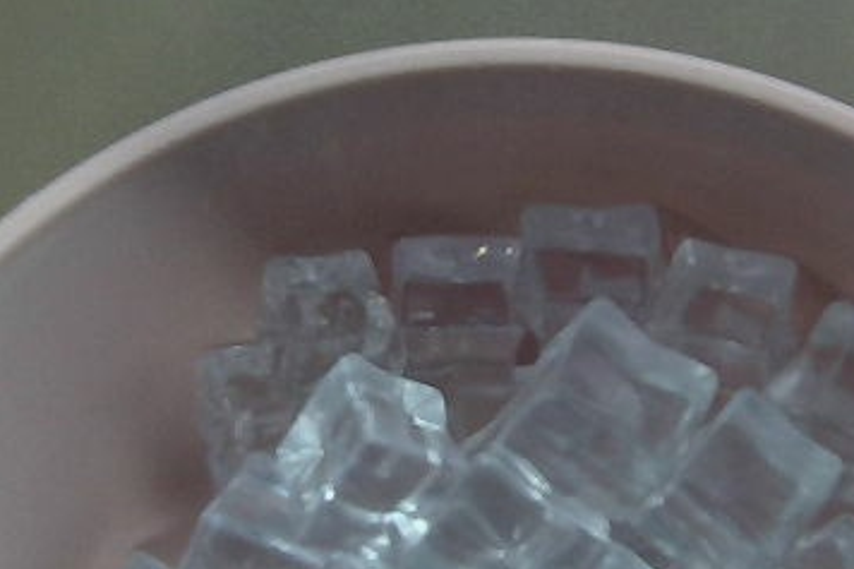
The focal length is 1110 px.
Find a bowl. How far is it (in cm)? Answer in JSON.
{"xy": [5, 445], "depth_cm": 16.1}
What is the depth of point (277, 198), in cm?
15.9
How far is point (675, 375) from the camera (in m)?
0.172
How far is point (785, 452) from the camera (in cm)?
17.3
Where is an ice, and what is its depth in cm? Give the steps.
Pixel: (725, 296)
Edges: (653, 303), (792, 330)
Apparent size = √((792 − 653)² + (330 − 303)²) = 142 px
Actual size ≈ 2.2 cm
Distance = focal length × actual size ÷ apparent size = 1110 × 2.2 ÷ 142 = 17.2 cm
